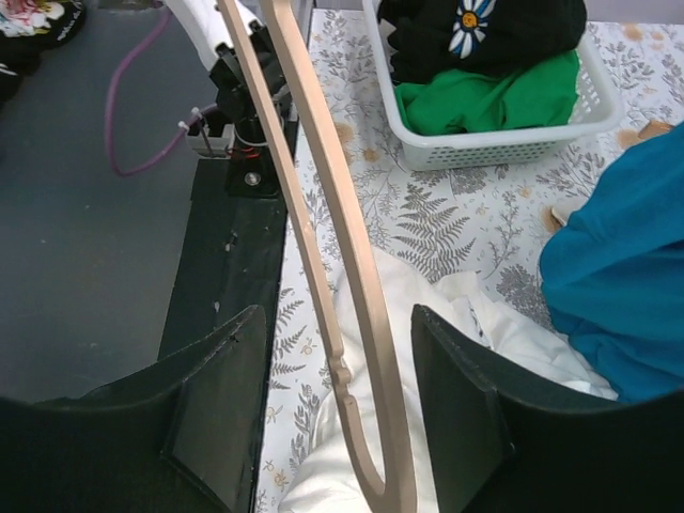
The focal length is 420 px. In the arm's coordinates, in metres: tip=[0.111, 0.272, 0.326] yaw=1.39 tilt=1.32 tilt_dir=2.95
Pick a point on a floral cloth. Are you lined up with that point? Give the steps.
Floral cloth: at (487, 216)
Going straight down, the gripper lands at: (336, 412)
Gap right in the picture: about 0.187 m
Gap up in the picture: about 0.231 m
Picture right, in the arm's axes = (cos(yaw), sin(yaw)) = (cos(1.39), sin(1.39)) = (0.180, 0.984)
Picture up, in the arm's axes = (-sin(yaw), cos(yaw)) = (-0.984, 0.180)
Move = gap right * picture right + gap up * picture up = 0.187 * (0.180, 0.984) + 0.231 * (-0.984, 0.180) = (-0.194, 0.226) m
New position = tip + move = (0.111, 0.272) + (-0.194, 0.226) = (-0.083, 0.498) m
Length of the move = sqrt((-0.194)^2 + 0.226^2) = 0.298 m
Lined up (within 0.02 m)? 0.298 >= 0.02, so no
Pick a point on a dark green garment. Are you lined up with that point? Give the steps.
Dark green garment: at (462, 102)
Going straight down, the gripper lands at: (336, 412)
Gap right in the picture: about 0.140 m
Gap up in the picture: about 0.323 m
Picture right, in the arm's axes = (cos(yaw), sin(yaw)) = (cos(1.39), sin(1.39)) = (0.180, 0.984)
Picture up, in the arm's axes = (-sin(yaw), cos(yaw)) = (-0.984, 0.180)
Move = gap right * picture right + gap up * picture up = 0.140 * (0.180, 0.984) + 0.323 * (-0.984, 0.180) = (-0.293, 0.196) m
New position = tip + move = (0.111, 0.272) + (-0.293, 0.196) = (-0.182, 0.468) m
Length of the move = sqrt((-0.293)^2 + 0.196^2) = 0.353 m
Lined up (within 0.02 m)? 0.353 >= 0.02, so no
